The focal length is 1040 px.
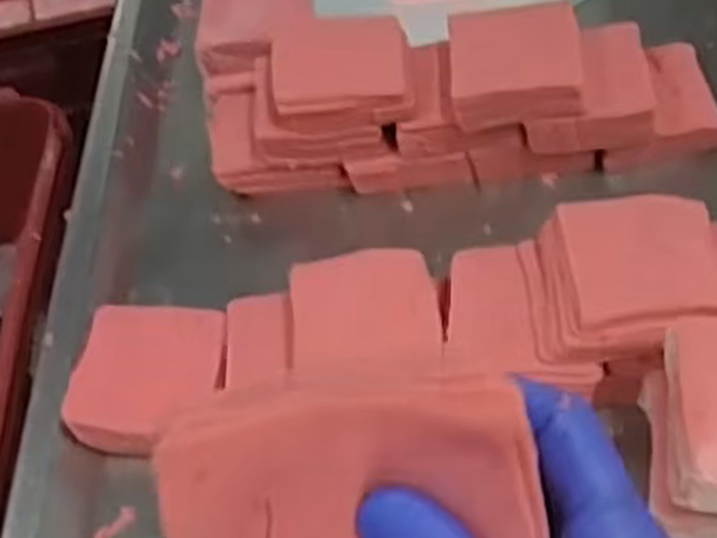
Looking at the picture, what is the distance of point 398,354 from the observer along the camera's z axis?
625 millimetres

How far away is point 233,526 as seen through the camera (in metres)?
0.26

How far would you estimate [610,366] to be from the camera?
2.032 feet

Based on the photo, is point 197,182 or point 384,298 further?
point 197,182

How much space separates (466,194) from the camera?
0.77m

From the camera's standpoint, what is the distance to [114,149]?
82.6cm

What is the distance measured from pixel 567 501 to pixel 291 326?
403 millimetres

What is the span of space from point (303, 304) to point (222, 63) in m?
0.27

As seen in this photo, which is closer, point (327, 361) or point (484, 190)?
point (327, 361)

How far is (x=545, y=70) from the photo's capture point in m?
0.71

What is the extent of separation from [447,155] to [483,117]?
44 mm

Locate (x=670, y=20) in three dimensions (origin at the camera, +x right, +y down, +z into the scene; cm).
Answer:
(26.4, -21.0, 87.0)

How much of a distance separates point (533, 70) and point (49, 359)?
379mm

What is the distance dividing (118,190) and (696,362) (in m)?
0.47

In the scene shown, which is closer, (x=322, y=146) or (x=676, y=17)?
(x=322, y=146)

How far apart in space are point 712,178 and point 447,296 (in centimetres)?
25.8

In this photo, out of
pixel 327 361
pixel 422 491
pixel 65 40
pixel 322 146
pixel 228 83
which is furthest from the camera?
pixel 65 40

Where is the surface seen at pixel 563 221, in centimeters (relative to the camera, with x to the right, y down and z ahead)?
(12.4, -2.9, 62.1)

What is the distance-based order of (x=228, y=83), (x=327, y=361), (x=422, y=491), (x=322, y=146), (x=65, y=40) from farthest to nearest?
(x=65, y=40)
(x=228, y=83)
(x=322, y=146)
(x=327, y=361)
(x=422, y=491)

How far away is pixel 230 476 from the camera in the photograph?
0.25 metres

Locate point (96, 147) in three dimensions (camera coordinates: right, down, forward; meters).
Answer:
(-0.208, -0.096, 0.827)

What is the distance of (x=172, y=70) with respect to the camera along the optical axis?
88.8 centimetres

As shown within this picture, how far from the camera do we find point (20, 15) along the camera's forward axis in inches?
45.81
